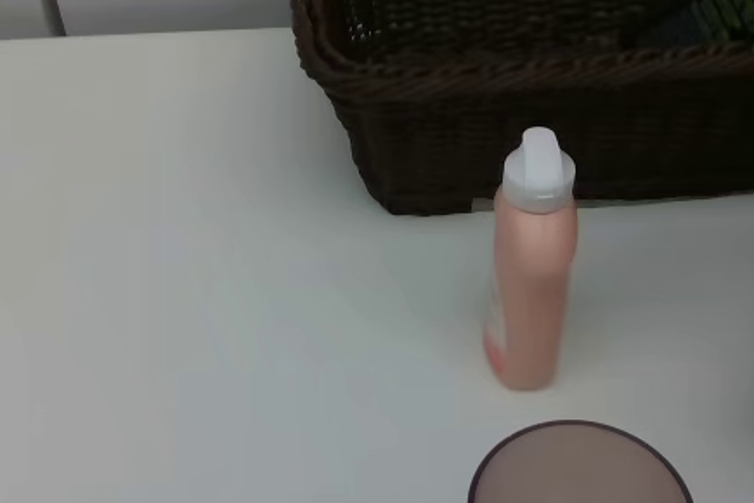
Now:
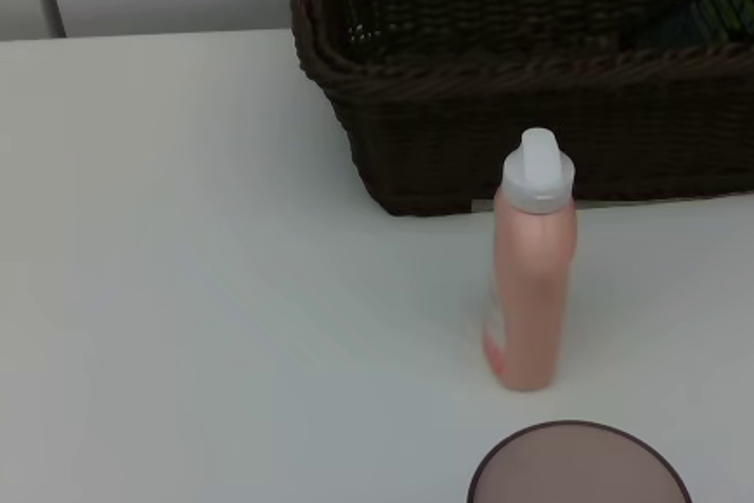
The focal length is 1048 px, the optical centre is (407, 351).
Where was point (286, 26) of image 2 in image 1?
[287, 25]
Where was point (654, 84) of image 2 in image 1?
[655, 83]
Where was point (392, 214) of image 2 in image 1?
[392, 213]
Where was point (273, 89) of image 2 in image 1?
[272, 88]
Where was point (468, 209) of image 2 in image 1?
[469, 208]
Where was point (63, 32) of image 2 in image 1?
[62, 30]
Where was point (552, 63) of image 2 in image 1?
[552, 62]
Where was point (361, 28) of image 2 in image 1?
[361, 27]
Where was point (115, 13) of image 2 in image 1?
[114, 11]
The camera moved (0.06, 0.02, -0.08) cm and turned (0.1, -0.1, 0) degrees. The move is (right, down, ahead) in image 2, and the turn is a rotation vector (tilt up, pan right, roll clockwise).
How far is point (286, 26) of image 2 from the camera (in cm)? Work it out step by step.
In image 1: (287, 25)
Lens distortion: small
With the camera's turn undone = (287, 25) rotated by (-0.1, 0.1, 0) degrees = (289, 27)
Shift in x = 289 − 286 = 3 px, too small to triangulate
Depth ≈ 68.3 cm
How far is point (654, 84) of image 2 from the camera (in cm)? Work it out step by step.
In image 1: (655, 83)
Lens distortion: small
With the camera's turn undone = (655, 83) rotated by (-0.1, 0.1, 0) degrees = (657, 85)
Shift in x = 657 − 654 = 3 px, too small to triangulate
Depth ≈ 47.2 cm
